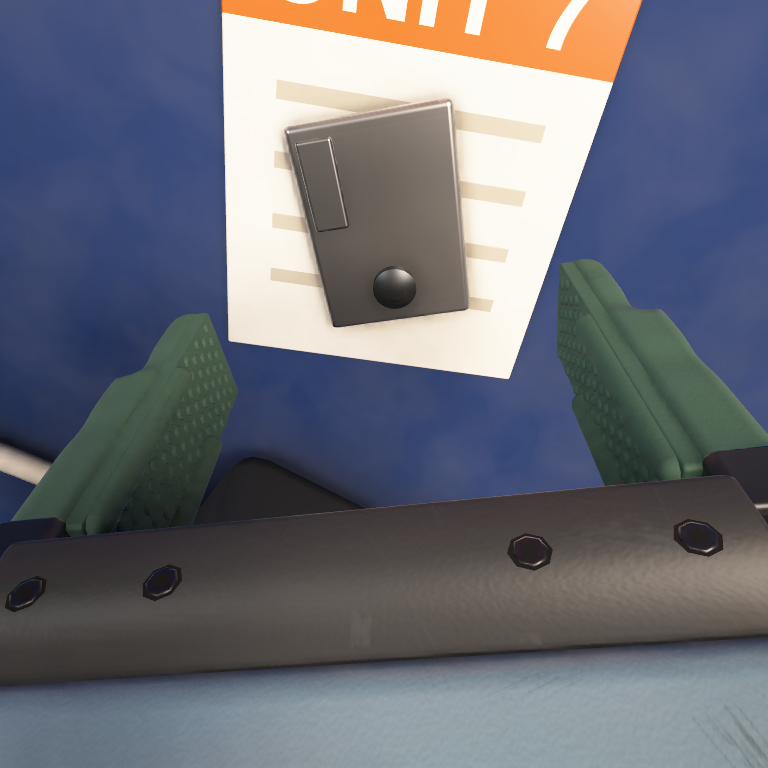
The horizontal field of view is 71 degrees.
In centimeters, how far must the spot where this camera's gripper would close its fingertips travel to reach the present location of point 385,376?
8.3

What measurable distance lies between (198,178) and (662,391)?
164 millimetres

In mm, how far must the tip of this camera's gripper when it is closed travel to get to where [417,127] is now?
69

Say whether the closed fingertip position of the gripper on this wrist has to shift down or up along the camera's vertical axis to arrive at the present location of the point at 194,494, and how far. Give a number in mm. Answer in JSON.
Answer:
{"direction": "down", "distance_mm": 40}

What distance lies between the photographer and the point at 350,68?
0.166 metres

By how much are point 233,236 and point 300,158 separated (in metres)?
0.041

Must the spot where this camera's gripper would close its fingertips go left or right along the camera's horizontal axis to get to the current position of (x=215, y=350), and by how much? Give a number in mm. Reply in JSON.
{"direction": "left", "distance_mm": 48}

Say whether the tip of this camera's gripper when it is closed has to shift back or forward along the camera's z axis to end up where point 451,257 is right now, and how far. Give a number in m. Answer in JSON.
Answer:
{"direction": "forward", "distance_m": 0.043}

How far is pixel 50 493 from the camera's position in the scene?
0.096 m

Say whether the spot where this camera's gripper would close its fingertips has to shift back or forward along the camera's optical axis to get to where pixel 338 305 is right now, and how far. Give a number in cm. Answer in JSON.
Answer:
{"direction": "forward", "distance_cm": 5.5}

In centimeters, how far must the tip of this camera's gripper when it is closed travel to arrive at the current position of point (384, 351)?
7.3

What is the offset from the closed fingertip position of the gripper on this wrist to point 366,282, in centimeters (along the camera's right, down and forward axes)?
(-0.7, -2.3, 4.9)

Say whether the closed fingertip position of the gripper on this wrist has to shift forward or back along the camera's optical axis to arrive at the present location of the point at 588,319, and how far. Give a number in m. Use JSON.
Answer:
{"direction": "back", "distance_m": 0.037}

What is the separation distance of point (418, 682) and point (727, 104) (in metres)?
0.199

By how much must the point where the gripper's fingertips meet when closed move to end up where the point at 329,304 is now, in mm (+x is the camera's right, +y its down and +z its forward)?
(-21, -16, 55)

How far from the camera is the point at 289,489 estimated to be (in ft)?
0.814

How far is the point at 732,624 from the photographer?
50 mm

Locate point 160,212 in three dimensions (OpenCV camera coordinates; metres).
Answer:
(-0.081, -0.062, 0.195)

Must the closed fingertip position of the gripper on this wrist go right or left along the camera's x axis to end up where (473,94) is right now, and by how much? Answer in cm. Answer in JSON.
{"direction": "right", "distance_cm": 2.8}

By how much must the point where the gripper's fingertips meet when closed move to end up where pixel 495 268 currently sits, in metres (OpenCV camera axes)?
(0.041, -0.029, 0.050)
